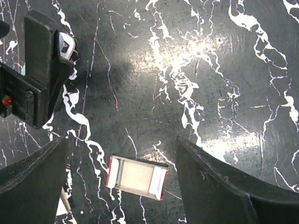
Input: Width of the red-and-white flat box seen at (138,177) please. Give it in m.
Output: around 0.044 m
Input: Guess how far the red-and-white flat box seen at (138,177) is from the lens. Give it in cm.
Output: around 31.5 cm
